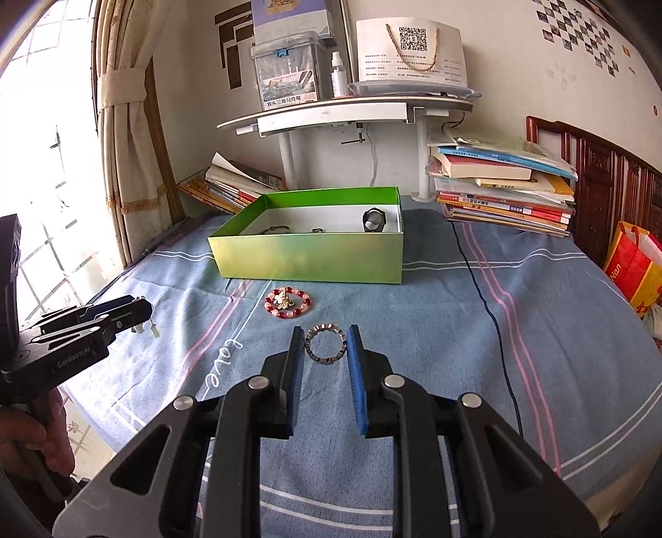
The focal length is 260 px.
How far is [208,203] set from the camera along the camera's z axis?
62.3 centimetres

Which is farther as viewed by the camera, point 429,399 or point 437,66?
point 437,66

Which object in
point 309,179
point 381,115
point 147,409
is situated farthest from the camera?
point 309,179

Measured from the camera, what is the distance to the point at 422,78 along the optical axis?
15.49 inches

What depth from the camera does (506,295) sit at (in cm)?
26.1

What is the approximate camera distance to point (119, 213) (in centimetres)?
42.1

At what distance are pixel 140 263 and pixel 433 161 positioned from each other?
704 millimetres

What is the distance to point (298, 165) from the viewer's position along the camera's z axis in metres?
0.678

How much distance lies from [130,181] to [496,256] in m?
0.739

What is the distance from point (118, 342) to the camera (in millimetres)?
271

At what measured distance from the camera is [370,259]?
30.8 cm

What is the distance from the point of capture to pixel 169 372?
0.229 metres

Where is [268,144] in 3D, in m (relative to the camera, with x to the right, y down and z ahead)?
(-0.170, -0.360, 0.659)

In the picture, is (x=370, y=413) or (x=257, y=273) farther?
(x=257, y=273)

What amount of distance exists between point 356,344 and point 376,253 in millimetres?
211

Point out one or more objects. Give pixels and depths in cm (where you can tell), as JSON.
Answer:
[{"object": "metal bracelet", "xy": [325, 344]}, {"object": "green box", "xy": [306, 257], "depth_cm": 32.7}]

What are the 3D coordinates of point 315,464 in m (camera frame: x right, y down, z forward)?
(-0.009, 0.145, 0.149)

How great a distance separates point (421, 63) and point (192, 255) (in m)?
0.624
